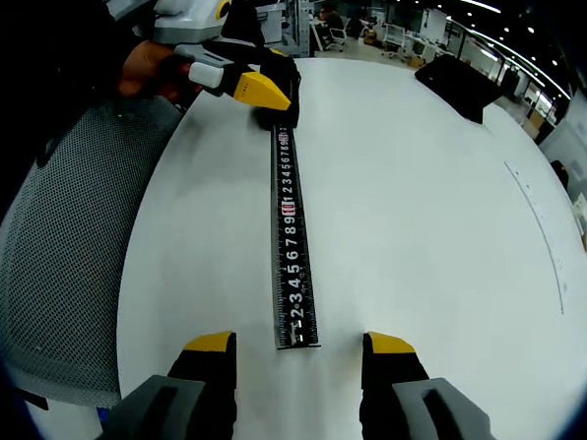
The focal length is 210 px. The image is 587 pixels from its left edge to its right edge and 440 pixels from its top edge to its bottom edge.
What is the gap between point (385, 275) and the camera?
0.461ft

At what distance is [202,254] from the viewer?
0.524 feet

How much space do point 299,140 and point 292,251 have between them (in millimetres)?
143

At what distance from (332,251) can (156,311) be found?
15.3 cm

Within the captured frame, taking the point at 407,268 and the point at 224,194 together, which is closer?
the point at 407,268

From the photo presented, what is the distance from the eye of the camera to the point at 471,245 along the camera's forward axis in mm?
146

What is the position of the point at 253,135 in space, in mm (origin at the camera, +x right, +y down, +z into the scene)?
(-50, -107, 246)

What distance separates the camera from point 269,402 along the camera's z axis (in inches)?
3.83

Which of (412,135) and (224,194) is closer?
(224,194)

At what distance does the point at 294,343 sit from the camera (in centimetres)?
11.1

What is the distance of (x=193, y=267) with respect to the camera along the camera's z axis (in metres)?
0.154

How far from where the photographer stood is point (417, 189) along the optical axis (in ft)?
0.592

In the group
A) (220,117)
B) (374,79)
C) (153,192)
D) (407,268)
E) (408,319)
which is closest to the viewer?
(408,319)

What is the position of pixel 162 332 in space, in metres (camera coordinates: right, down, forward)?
(-0.105, 0.087, 0.124)

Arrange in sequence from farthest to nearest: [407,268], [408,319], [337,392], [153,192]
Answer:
[153,192], [407,268], [408,319], [337,392]

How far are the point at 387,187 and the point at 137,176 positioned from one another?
0.302m

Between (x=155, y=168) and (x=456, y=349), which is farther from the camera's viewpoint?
(x=155, y=168)

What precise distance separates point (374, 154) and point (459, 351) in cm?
20.9

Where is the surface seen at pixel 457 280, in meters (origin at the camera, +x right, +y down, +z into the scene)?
(0.138, 0.049, 0.131)

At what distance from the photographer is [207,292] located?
14.2cm

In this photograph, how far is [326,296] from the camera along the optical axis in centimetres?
13.6

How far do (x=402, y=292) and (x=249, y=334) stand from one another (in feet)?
0.371

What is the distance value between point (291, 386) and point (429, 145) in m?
0.298
